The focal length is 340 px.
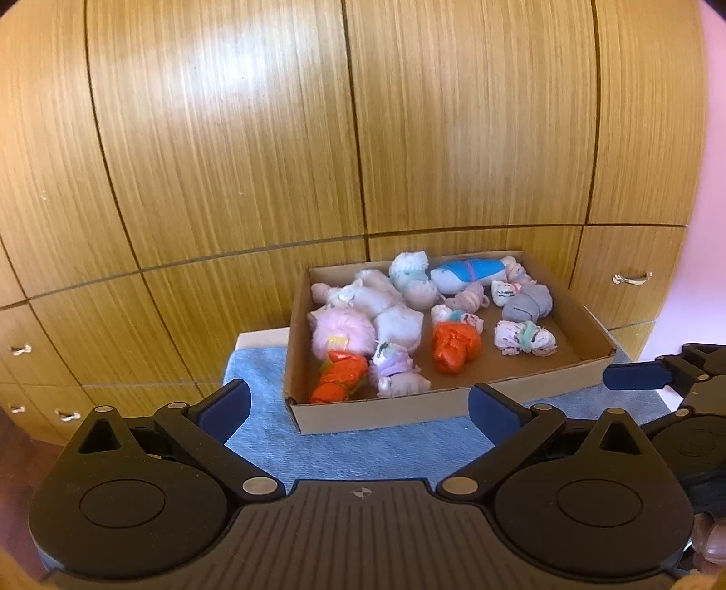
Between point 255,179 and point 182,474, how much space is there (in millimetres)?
402

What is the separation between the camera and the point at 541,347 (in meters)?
0.34

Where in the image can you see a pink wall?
(708, 226)

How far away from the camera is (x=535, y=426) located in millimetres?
79

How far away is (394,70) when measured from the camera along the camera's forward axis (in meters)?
0.33

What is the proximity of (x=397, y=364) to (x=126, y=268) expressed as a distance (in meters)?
0.45

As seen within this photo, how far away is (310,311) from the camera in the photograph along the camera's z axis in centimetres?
41.4

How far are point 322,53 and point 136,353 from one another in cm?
59.2

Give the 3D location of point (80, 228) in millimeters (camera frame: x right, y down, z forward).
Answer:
(-470, -127, 395)

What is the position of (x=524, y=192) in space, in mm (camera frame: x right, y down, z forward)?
(226, -161, 418)

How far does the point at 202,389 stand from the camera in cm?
59.0

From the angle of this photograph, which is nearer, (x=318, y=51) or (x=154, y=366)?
(x=318, y=51)

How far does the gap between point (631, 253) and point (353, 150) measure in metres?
0.52

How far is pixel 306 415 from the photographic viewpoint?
29.0 centimetres

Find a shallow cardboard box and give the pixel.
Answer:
[386, 415]

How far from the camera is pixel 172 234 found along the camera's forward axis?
42.3cm

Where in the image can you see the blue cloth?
(363,449)

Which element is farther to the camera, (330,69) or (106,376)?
(106,376)

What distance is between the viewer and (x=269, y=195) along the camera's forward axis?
40.5cm
